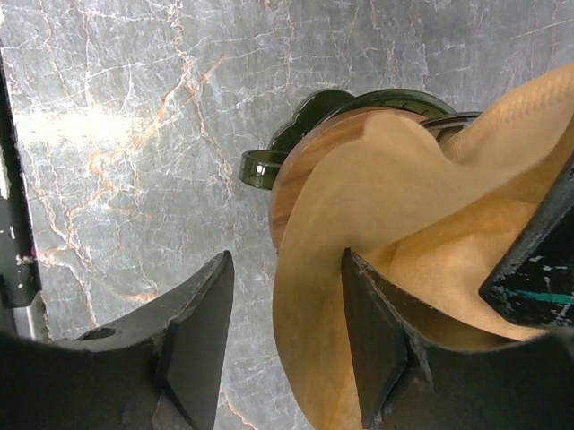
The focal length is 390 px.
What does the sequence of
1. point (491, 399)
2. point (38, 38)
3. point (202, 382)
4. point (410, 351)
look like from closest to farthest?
point (491, 399) < point (410, 351) < point (202, 382) < point (38, 38)

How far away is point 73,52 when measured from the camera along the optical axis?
0.214 metres

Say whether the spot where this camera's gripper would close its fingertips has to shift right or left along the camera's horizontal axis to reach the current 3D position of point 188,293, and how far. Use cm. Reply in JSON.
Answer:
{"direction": "left", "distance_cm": 2.5}

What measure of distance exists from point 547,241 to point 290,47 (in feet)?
0.640

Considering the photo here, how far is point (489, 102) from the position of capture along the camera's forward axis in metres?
0.278

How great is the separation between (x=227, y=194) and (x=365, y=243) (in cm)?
14.2

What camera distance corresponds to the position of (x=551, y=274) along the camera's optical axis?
0.087 m

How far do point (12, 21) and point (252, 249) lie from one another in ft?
0.626

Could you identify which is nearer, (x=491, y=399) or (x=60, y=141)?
(x=491, y=399)

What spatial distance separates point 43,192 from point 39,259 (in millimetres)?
47

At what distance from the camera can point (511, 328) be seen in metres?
0.106

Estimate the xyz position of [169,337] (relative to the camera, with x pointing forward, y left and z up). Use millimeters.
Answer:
(72, 22, -23)

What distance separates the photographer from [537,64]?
274 millimetres

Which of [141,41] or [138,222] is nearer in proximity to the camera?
[141,41]

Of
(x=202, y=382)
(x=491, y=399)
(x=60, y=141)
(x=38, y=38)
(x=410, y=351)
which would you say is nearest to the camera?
(x=491, y=399)

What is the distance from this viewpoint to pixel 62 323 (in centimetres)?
27.3

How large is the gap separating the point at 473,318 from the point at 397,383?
5.4 centimetres

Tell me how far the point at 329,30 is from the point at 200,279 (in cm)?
19.0

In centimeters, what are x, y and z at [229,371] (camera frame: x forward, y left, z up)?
(31.9, 4.8, -12.9)

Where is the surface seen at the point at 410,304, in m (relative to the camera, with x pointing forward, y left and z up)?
(0.091, -0.029, -0.021)

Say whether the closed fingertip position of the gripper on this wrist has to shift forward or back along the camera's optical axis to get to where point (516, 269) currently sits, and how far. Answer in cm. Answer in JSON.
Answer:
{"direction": "back", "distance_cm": 5.6}

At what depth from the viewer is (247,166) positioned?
0.195 metres

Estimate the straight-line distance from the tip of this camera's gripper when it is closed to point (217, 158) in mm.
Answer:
125

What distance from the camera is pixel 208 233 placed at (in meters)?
0.270

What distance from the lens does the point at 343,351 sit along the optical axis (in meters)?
0.150

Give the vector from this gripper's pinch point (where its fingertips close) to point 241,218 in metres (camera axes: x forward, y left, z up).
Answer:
(0.122, 0.032, 0.015)

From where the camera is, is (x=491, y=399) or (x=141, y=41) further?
(x=141, y=41)
